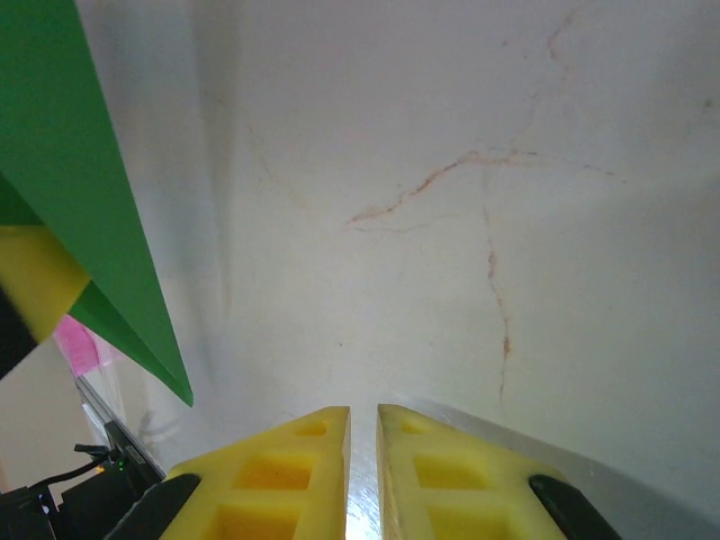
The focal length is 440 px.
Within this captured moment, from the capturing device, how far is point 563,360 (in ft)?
0.247

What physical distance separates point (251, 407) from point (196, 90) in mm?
123

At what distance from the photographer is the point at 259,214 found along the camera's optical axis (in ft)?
0.440

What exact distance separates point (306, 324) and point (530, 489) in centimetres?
8.3

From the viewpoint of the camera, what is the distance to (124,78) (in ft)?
0.597

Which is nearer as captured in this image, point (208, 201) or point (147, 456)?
point (208, 201)

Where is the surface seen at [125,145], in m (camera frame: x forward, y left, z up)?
(0.204, 0.108, 0.058)

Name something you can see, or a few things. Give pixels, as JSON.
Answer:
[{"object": "paper plane", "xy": [79, 191]}]

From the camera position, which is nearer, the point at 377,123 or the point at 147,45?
the point at 377,123

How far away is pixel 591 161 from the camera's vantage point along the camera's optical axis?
0.063m

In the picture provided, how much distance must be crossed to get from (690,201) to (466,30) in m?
0.042

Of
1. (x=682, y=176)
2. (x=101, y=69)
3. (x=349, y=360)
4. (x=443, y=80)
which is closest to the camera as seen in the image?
(x=682, y=176)

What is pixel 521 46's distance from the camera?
66 mm

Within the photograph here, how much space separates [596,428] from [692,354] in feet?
0.069

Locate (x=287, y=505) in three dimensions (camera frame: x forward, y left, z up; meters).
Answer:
(0.058, 0.009, -0.031)

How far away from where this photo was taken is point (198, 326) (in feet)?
0.664

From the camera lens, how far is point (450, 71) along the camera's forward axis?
0.075m

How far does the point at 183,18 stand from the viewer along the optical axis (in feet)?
0.439
